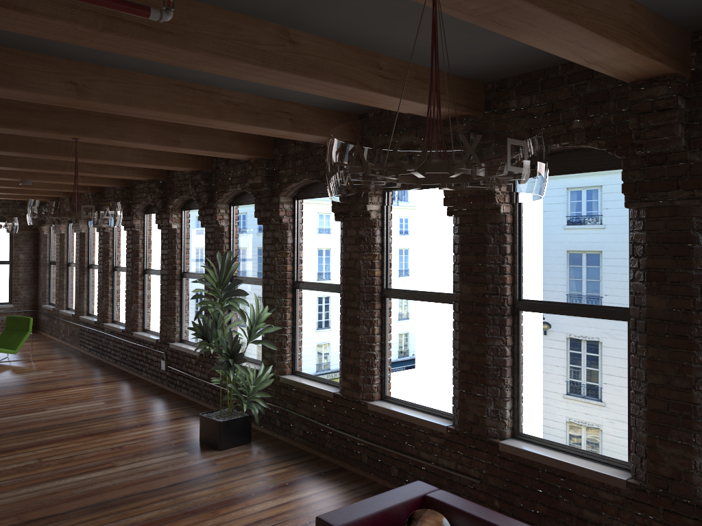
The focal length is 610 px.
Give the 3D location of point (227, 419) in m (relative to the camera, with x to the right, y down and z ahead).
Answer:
(-1.31, 1.97, 6.46)

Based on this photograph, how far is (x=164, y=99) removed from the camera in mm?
4517

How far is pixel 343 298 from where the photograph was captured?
5.95 m

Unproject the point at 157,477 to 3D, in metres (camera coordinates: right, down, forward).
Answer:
(-1.78, 2.23, 5.58)

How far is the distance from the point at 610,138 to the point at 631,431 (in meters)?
1.90

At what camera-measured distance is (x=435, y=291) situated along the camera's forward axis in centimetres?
529

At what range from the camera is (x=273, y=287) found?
22.6ft

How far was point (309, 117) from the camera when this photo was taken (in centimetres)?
538

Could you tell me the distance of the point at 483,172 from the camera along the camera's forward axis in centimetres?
186

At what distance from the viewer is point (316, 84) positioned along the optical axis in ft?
12.1

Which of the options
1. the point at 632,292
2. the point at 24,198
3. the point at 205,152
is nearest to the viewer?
the point at 632,292

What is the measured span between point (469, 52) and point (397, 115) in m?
2.24

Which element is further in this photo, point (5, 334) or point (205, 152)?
point (5, 334)

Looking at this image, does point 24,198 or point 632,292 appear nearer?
point 632,292

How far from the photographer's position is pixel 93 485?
538cm

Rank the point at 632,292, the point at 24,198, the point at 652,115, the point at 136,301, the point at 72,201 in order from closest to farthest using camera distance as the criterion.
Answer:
the point at 652,115 → the point at 632,292 → the point at 72,201 → the point at 136,301 → the point at 24,198

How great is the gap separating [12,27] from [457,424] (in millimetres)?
4018

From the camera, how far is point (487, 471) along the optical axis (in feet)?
15.1

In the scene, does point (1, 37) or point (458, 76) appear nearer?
point (1, 37)

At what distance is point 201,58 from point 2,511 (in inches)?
160

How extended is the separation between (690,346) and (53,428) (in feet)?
21.9

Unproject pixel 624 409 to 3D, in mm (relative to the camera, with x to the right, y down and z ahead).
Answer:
(1797, 1149, 3985)

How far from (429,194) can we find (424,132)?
0.80 m
